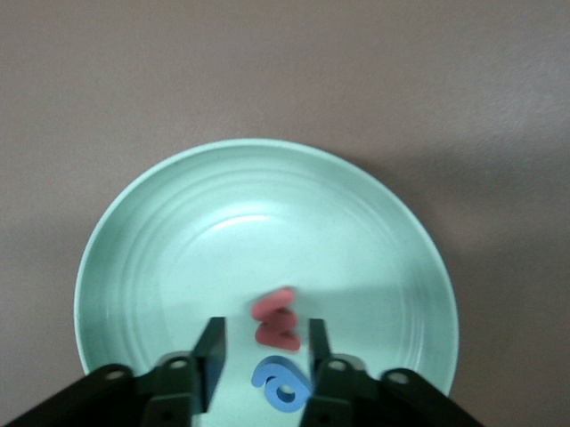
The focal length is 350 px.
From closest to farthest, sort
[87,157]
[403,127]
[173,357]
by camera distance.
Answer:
1. [173,357]
2. [403,127]
3. [87,157]

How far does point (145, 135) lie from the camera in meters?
0.20

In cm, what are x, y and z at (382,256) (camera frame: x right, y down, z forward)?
(5.0, 2.1, 18.1)

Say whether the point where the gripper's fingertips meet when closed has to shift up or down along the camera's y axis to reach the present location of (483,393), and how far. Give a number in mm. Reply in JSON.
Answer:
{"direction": "down", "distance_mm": 37}

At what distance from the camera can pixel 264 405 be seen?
20.5 cm

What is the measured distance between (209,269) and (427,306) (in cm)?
11.9

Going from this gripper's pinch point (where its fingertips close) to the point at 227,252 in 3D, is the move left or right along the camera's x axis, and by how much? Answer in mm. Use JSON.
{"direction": "left", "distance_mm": 24}

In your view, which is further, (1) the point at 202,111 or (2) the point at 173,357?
(1) the point at 202,111

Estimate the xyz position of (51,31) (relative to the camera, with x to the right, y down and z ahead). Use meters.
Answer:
(-0.135, -0.106, 0.195)

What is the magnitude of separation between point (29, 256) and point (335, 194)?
7.66 inches

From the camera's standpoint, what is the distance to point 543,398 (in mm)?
188

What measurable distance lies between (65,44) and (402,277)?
0.749ft

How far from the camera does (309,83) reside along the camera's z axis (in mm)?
182

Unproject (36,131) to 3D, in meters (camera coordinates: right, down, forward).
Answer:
(-0.150, -0.051, 0.204)

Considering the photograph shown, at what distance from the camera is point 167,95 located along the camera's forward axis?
19.2 cm

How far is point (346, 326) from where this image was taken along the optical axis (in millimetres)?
193

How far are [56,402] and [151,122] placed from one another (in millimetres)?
146

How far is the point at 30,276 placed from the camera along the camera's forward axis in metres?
0.22

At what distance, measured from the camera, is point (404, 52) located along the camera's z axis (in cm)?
17.5

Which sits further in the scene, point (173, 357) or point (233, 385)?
point (233, 385)

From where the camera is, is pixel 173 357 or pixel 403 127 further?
pixel 403 127

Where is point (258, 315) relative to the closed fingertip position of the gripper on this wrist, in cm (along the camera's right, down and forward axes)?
(-0.6, -0.8, 2.6)

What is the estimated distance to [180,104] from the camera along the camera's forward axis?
0.19 metres

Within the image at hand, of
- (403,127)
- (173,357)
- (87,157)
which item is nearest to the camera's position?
(173,357)

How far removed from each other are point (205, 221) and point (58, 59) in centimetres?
12.7

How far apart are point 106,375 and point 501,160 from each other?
0.20m

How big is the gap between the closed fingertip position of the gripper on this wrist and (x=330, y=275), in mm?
52
